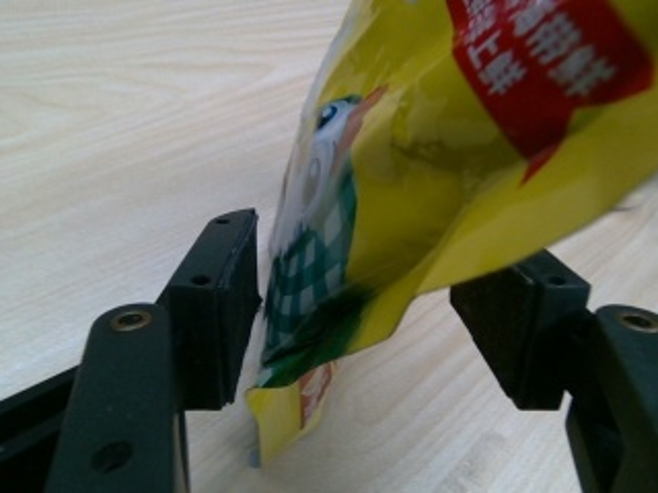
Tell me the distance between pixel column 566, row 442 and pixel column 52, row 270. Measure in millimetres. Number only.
185

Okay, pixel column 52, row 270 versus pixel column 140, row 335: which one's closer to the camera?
pixel column 140, row 335

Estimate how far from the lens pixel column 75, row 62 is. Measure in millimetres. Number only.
204

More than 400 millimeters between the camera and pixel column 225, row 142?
no

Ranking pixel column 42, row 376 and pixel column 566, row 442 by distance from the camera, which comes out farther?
pixel column 566, row 442

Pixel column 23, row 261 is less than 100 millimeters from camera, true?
no

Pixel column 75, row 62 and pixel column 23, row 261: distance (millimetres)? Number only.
111

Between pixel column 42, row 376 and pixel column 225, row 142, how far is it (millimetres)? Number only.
118

